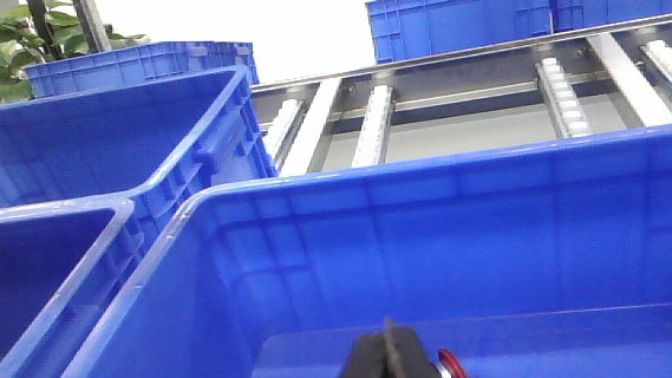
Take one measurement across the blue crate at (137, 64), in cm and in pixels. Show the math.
Real size ≈ 72.9 cm
Opposite edges: (27, 74), (253, 59)
Apparent size = √((253 - 27)² + (74 - 59)²) = 226 px
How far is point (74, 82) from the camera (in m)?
1.579
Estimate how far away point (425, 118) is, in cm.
109.3
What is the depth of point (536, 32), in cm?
139.7
